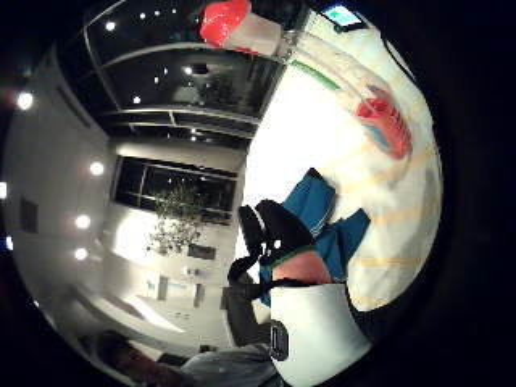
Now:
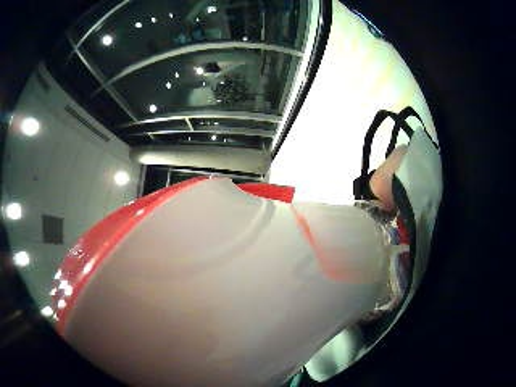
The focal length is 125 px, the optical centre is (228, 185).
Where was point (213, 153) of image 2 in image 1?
[191, 150]
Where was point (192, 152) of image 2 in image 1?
[171, 147]
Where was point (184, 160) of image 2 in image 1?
[162, 155]
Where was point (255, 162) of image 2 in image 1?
[231, 160]
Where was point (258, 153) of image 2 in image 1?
[235, 153]
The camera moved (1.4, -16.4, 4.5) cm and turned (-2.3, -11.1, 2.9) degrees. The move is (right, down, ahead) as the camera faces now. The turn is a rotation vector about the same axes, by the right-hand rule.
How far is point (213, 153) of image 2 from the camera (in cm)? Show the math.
Match in image 1: (191, 150)
Lens distortion: small
Corrected for the turn = (191, 150) rotated by (2.3, 11.1, -2.9) degrees = (214, 147)
Disparity in y = 147 - 153 = -6 px, too small to triangulate
Depth by eye ≈ 272.9 cm
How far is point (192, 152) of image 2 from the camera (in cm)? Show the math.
Match in image 1: (171, 147)
Lens distortion: small
Corrected for the turn = (171, 147) rotated by (2.3, 11.1, -2.9) degrees = (196, 146)
Disparity in y = 146 - 152 = -6 px, too small to triangulate
Depth by eye ≈ 272.2 cm
